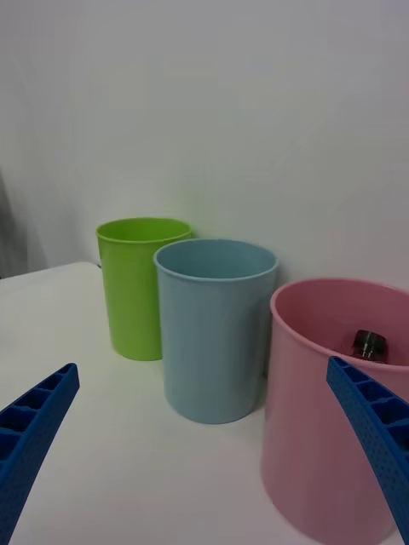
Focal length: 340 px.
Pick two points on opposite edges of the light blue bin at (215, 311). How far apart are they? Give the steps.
Physical span ≈ 26.6 cm
Opposite edges: (216, 239), (216, 422)
Apparent span = 422 - 239 = 183 px
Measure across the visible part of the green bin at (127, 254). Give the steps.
Physical span ≈ 26.7 cm
Opposite edges: (144, 218), (144, 359)
Apparent span = 359 - 218 = 141 px
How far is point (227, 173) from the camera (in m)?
0.522
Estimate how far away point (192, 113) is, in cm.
54.9
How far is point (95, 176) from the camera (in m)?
0.883
